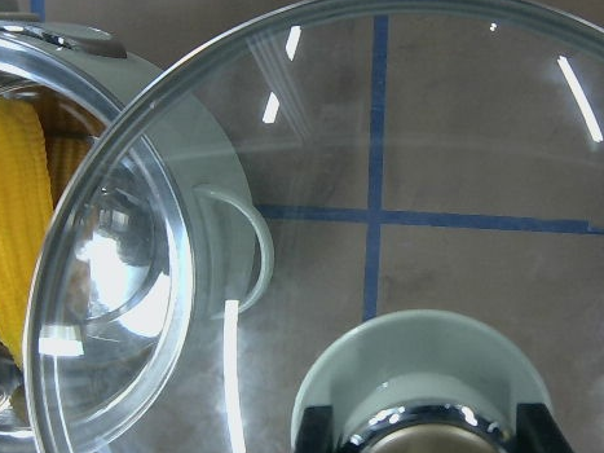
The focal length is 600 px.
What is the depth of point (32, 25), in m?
0.318
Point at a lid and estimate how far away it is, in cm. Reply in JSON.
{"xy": [470, 157], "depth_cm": 42.3}
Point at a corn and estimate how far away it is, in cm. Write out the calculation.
Pixel: (7, 196)
Endpoints: (7, 100), (7, 347)
Apparent size = 347 - 100 = 247 px
Physical size: about 15.2 cm
Distance from the camera = focal length * physical size / apparent size = 600 * 15.2 / 247 = 36.9 cm
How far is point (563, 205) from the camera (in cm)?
43.1
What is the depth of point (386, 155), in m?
0.431
